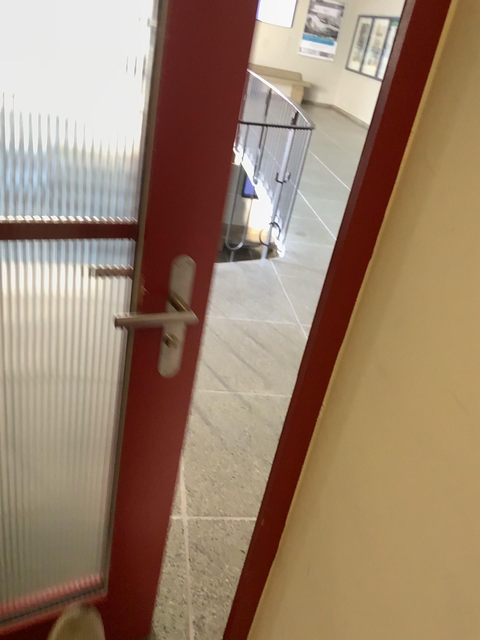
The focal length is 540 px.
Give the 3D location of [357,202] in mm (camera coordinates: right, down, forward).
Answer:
(98, -97, 450)

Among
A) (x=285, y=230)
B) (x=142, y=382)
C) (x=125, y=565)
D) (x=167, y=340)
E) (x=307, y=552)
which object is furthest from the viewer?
(x=285, y=230)

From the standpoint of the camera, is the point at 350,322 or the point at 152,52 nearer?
the point at 350,322

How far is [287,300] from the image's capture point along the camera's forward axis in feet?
10.7

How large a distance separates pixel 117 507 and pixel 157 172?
682 mm

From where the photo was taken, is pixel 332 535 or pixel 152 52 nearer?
pixel 332 535

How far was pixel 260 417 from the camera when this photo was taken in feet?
7.37

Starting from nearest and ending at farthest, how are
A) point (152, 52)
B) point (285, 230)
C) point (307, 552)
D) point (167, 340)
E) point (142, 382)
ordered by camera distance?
1. point (307, 552)
2. point (152, 52)
3. point (167, 340)
4. point (142, 382)
5. point (285, 230)

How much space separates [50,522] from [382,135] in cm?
157

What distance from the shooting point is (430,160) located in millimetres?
375

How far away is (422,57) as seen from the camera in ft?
1.28

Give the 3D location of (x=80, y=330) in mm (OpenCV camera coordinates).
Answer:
(-434, 32, 1443)

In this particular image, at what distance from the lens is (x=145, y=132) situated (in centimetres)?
75

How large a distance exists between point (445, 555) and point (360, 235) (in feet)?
0.83

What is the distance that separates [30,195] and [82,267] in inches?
13.1

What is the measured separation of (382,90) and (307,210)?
452 centimetres

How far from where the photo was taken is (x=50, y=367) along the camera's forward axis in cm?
153

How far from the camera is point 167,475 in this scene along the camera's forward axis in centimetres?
107

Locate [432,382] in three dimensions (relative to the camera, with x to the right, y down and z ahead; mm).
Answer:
(125, 42, 348)

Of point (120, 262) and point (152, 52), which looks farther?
point (120, 262)

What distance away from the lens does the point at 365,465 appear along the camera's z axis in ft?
1.42

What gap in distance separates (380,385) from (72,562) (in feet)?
4.81

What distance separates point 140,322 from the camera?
88 cm
